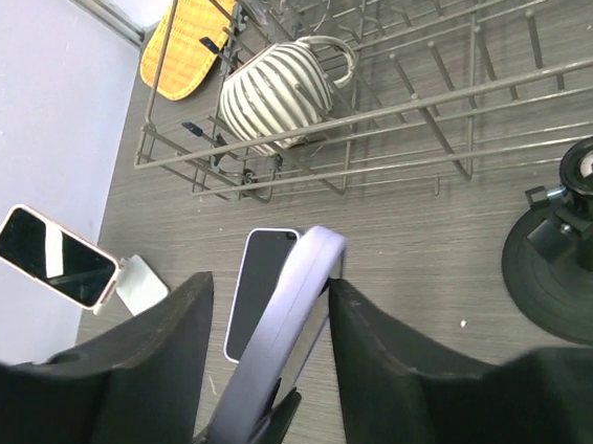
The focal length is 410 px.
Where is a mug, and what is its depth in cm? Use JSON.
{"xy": [267, 96], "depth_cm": 33.9}
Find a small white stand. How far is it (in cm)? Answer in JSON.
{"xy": [141, 290], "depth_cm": 57.0}
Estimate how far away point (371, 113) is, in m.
0.233
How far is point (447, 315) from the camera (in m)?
0.334
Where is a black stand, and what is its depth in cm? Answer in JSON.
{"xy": [558, 290], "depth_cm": 27.9}
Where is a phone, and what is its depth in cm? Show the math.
Pixel: (31, 243)
Edge pixels: (2, 225), (111, 291)
Size in the image = √((111 − 2)² + (291 − 225)²) = 127 px
Physical size ≈ 15.4 cm
Depth = focal length × physical size / size in the image = 410 × 15.4 / 127 = 49.7 cm
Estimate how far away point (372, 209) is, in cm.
40.0
